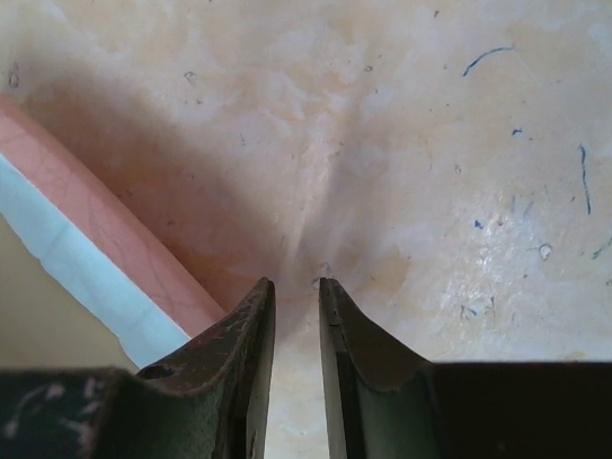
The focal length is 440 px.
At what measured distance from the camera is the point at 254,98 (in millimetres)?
168

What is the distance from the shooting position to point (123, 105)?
0.178 m

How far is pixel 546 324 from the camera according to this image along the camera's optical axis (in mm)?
166

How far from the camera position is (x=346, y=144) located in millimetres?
165

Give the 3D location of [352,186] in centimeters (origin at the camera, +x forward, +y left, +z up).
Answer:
(16.8, -1.8, 1.6)

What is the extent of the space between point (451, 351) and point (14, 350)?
0.188 meters

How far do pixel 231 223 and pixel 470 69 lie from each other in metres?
0.106

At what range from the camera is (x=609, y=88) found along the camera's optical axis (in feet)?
0.477

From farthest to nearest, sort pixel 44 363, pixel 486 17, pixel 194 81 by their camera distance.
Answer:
pixel 44 363 → pixel 194 81 → pixel 486 17

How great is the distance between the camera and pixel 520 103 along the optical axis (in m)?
0.151

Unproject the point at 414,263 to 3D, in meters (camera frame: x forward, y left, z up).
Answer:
(0.170, -0.042, -0.013)

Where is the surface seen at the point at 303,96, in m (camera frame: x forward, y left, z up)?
(0.164, 0.001, 0.050)

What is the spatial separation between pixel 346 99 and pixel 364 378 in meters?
0.117

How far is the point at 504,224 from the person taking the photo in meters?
0.161

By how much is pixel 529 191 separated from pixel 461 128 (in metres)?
0.033

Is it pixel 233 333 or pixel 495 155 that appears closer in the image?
pixel 233 333

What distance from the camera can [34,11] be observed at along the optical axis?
176mm

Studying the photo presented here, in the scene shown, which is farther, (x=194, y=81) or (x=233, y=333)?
(x=194, y=81)

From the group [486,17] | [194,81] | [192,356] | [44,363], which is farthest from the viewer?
[44,363]

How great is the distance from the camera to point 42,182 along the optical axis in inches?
6.02

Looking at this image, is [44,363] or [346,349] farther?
[44,363]

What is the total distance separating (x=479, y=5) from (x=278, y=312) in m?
0.136

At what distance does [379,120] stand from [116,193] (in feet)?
0.369
